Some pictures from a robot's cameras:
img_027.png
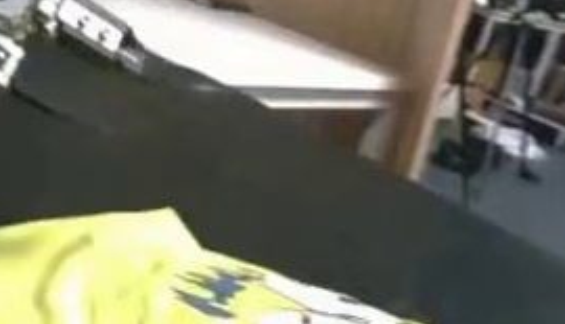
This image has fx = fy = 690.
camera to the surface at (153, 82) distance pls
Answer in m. 0.86 m.
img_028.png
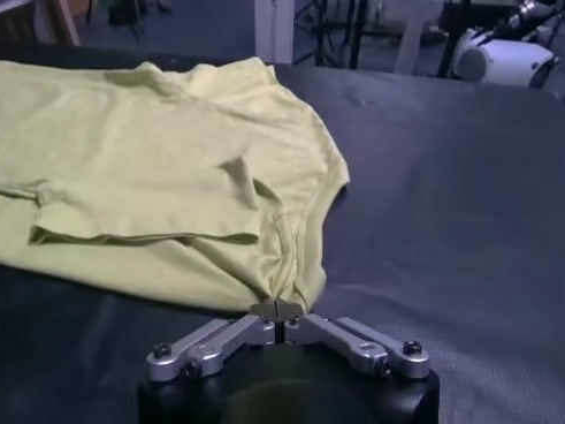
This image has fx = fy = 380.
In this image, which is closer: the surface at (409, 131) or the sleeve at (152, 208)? The sleeve at (152, 208).
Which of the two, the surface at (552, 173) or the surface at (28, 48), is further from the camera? The surface at (28, 48).
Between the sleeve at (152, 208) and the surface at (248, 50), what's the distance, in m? 2.95 m.
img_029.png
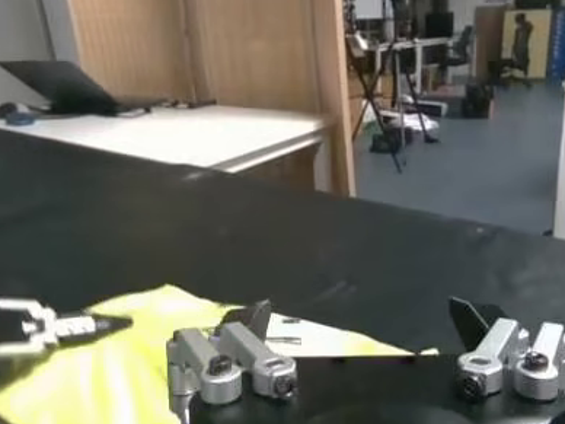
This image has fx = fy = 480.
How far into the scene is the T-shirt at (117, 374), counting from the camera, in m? 0.36 m.
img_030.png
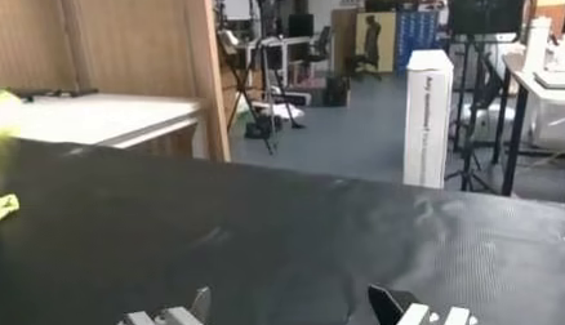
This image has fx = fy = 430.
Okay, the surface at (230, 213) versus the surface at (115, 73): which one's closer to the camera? The surface at (230, 213).
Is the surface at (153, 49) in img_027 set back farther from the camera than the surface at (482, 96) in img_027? No.
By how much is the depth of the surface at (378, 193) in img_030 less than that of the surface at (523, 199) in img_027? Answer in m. 3.11 m.
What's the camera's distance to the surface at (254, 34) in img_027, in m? 1.46 m.
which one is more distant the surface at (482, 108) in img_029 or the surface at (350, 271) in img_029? The surface at (482, 108) in img_029.
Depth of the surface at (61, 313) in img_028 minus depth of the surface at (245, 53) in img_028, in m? -2.67 m.
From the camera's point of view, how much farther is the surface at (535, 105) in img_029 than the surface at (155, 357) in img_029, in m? 4.81 m.
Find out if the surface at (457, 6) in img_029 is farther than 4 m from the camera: Yes.
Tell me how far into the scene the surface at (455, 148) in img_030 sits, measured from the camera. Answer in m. 3.42 m.
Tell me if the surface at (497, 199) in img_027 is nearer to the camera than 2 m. No.
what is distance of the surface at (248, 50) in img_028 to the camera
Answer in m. 2.97 m.
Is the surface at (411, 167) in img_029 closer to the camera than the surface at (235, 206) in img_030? No.
